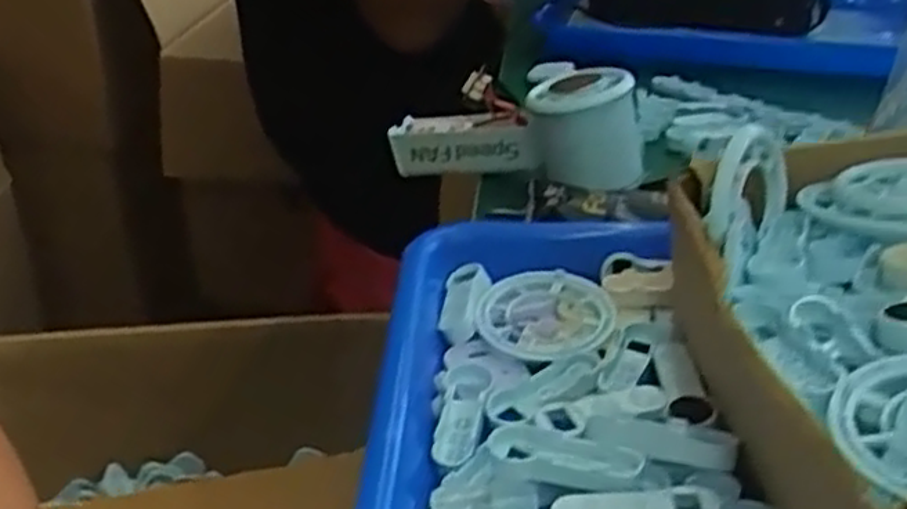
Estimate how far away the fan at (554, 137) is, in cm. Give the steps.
Edge pixels: (388, 132), (642, 132)
Real span ≈ 14.2 cm
Span in pixels = 642 - 388 = 254 px
Focal length ≈ 940 px
Distance from the camera = focal length * real span / span in pixels = 940 * 14.2 / 254 = 52.6 cm
